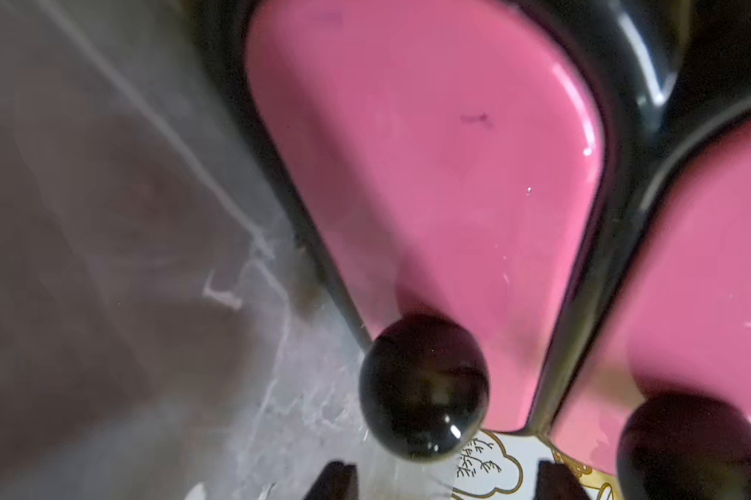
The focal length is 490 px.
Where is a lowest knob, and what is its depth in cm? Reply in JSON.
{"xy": [421, 386], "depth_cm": 10.4}
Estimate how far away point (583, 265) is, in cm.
7.8
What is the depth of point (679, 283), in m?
0.074
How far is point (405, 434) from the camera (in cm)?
10.5
